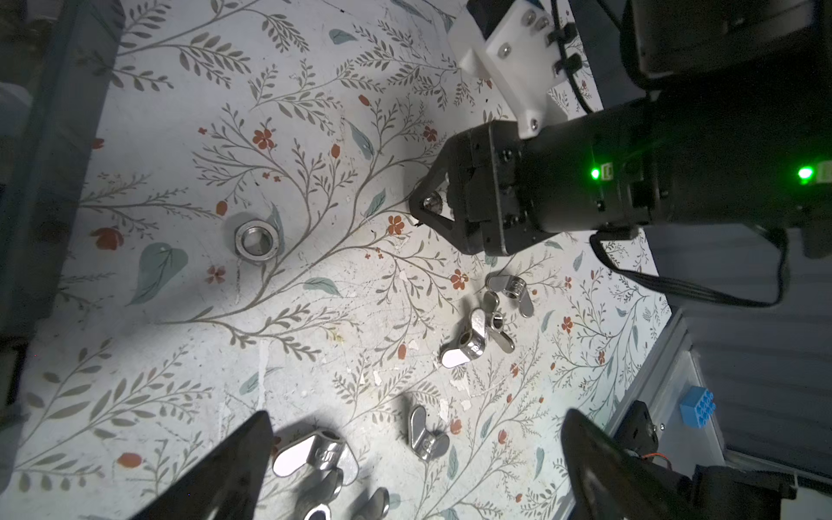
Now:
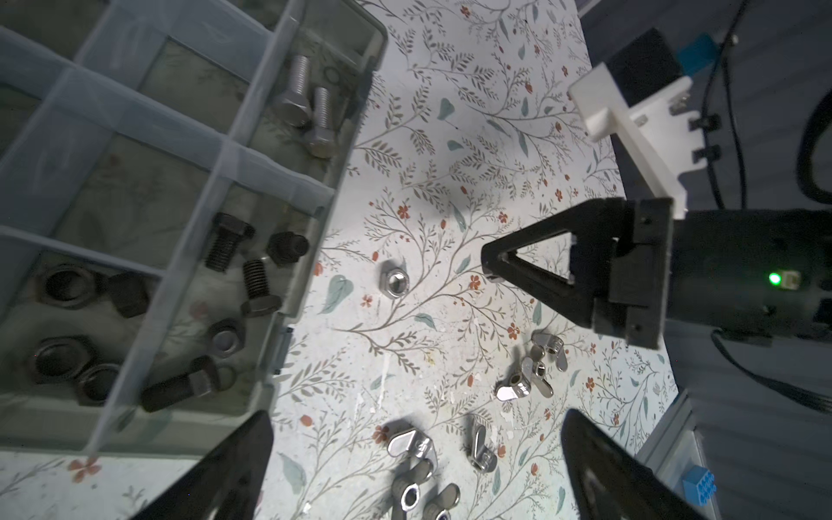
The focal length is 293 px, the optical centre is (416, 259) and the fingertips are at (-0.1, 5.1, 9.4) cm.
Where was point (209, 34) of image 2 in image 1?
out of view
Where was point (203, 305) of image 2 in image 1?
out of view
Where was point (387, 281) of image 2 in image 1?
[241, 241]
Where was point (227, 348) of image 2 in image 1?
out of view
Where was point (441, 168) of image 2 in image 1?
[322, 71]
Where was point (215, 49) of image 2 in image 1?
out of view
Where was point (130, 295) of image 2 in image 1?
out of view
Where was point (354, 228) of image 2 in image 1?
[176, 170]
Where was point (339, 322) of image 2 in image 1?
[170, 311]
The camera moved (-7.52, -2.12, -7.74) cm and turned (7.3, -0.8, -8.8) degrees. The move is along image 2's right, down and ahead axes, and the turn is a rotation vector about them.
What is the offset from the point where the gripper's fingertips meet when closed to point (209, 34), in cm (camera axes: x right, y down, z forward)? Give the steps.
In image 1: out of view, so can't triangulate
Estimated depth ≈ 18.8 cm
Right of the camera ≈ -13.4 cm
Down from the camera ≈ -13.6 cm
Offset = (right, down, depth) − fingertips = (-13.4, -13.6, 18.8) − (-0.1, 5.1, 9.4) = (-13.3, -18.7, 9.4) cm
Between the fingers? no
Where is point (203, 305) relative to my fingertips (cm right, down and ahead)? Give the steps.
In image 1: out of view, so can't triangulate
Estimated depth ≈ 18.9 cm
Right of the camera ≈ -13.8 cm
Down from the camera ≈ 2.7 cm
Offset = (right, down, depth) − fingertips = (-13.8, 2.7, 18.9) − (-0.1, 5.1, 9.4) = (-13.7, -2.4, 9.5) cm
Between the fingers? no
